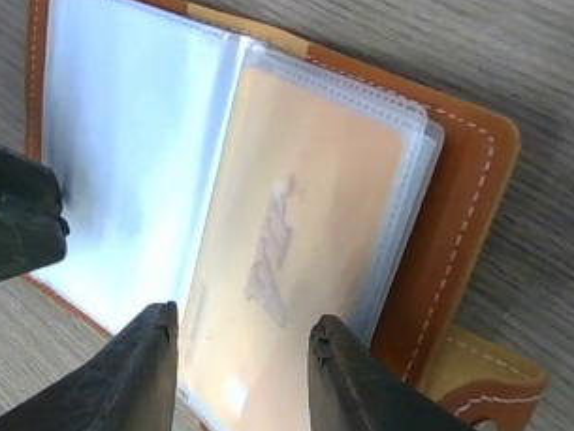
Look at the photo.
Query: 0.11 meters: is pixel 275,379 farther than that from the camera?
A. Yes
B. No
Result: A
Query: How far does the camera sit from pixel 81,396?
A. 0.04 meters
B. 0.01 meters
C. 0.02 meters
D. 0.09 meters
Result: D
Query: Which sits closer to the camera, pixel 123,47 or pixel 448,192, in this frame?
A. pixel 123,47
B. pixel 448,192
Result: B
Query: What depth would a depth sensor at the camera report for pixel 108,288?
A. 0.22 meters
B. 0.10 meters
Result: A
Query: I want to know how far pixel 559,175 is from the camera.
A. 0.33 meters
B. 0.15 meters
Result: B
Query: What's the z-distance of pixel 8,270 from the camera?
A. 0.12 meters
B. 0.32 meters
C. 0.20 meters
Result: C
